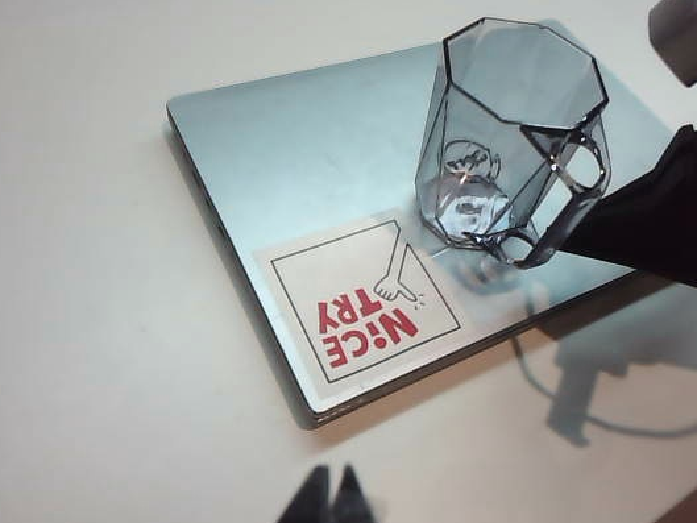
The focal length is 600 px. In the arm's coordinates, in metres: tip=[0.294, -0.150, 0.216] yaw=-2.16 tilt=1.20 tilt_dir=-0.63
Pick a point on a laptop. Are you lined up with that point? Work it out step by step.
Laptop: at (302, 141)
Going straight down, the gripper lands: below the image
Error right in the image ≈ -0.035 m
Error up in the image ≈ 0.259 m
Image right, in the arm's axes = (cos(yaw), sin(yaw)) = (cos(-2.16), sin(-2.16)) = (-0.556, -0.831)
Image up, in the arm's axes = (-sin(yaw), cos(yaw)) = (0.831, -0.556)
Move = error right × image right + error up × image up = -0.035 × (-0.556, -0.831) + 0.259 × (0.831, -0.556) = (0.235, -0.115) m
New position = tip + move = (0.294, -0.150) + (0.235, -0.115) = (0.529, -0.265) m
Length of the move = √(0.235² + (-0.115)²) = 0.262 m
Lined up (within 0.02 m)? 0.262 ≥ 0.02, so no
